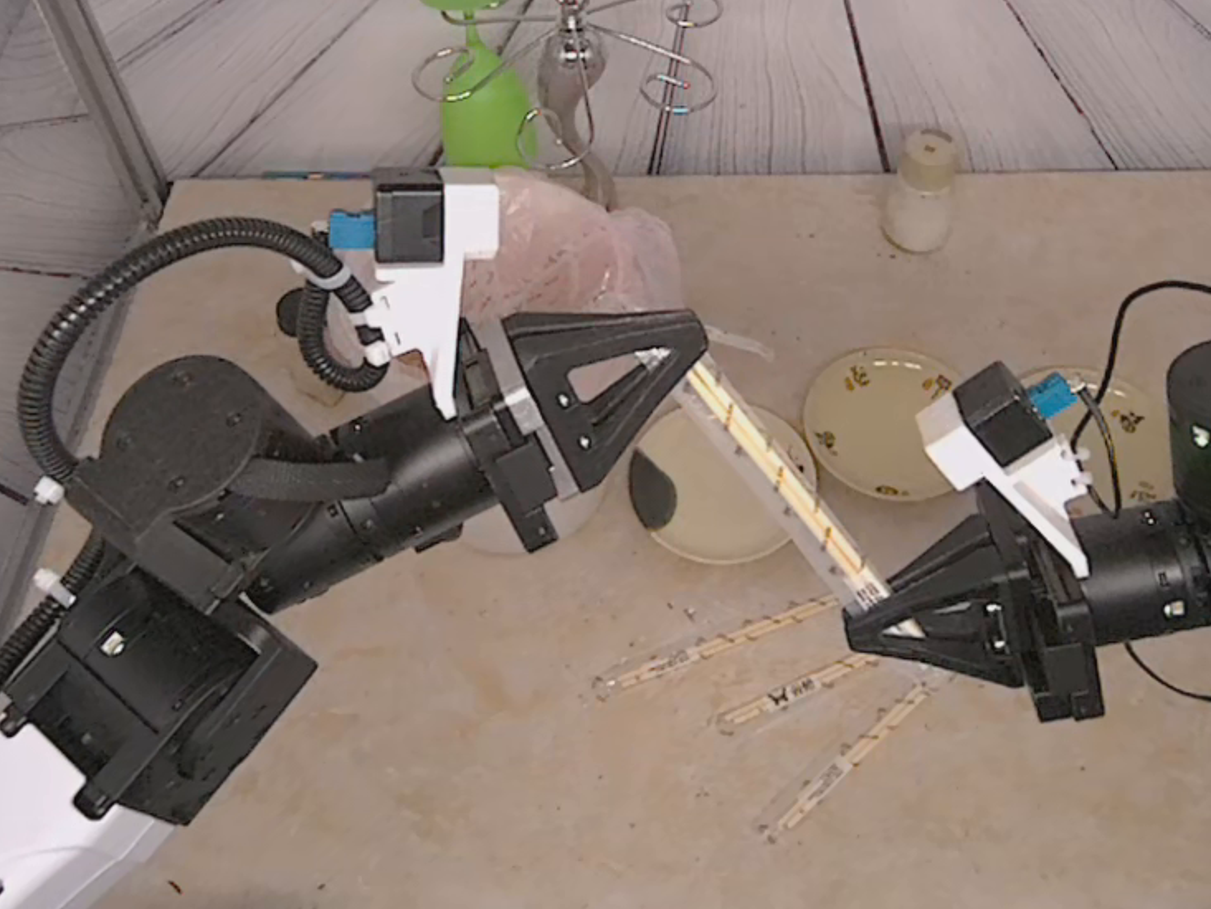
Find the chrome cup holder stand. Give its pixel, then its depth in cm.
(577, 30), 92.4 cm
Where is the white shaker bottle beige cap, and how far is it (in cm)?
(919, 212), 116.6 cm
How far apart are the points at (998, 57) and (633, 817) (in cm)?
73.7
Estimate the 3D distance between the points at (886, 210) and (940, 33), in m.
0.171
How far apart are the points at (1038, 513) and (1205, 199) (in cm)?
81.5
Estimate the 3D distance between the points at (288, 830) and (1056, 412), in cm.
61.8
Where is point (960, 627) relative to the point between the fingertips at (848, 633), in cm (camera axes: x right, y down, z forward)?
5.4, 0.0, 1.0
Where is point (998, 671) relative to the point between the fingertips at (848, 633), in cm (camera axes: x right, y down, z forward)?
6.4, 1.1, -1.9
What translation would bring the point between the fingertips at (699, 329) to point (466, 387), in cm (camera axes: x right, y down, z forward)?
-8.8, 2.0, -4.8
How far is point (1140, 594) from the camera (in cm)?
53.5
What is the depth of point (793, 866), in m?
0.826
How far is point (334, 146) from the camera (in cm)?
124.6
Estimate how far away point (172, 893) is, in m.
0.816
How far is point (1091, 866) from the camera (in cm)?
82.5
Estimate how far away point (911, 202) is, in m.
1.138
